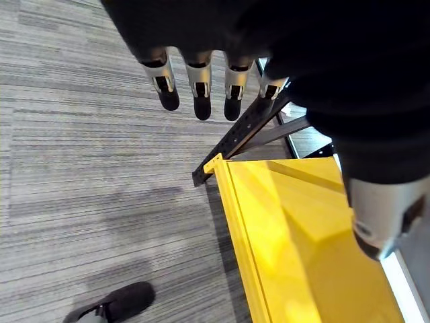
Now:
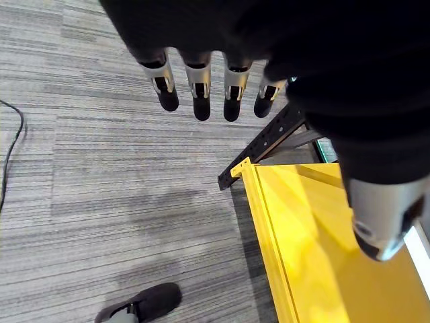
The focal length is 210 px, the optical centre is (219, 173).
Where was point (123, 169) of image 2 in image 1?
[90, 166]
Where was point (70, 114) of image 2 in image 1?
[28, 107]
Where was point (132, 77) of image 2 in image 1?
[99, 68]
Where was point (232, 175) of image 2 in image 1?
[205, 172]
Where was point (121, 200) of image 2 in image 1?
[88, 199]
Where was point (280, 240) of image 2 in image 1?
[251, 234]
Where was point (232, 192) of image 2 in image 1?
[207, 188]
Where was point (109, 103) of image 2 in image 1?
[73, 96]
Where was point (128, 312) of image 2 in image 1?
[96, 314]
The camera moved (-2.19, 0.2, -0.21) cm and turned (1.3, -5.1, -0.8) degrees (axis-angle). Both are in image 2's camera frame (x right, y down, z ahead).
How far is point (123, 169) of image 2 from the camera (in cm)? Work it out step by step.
In image 1: (90, 166)
Lens distortion: small
Corrected for the turn = (90, 166) rotated by (-1.3, 5.1, 0.8) degrees = (115, 169)
Disparity in x = 115 - 123 = -8 px, too small to triangulate
Depth by eye: about 57.1 cm
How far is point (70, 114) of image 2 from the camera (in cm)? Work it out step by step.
In image 1: (28, 107)
Lens distortion: small
Corrected for the turn = (28, 107) rotated by (-1.3, 5.1, 0.8) degrees = (62, 114)
Disparity in x = 62 - 70 = -8 px, too small to triangulate
Depth by eye: about 57.3 cm
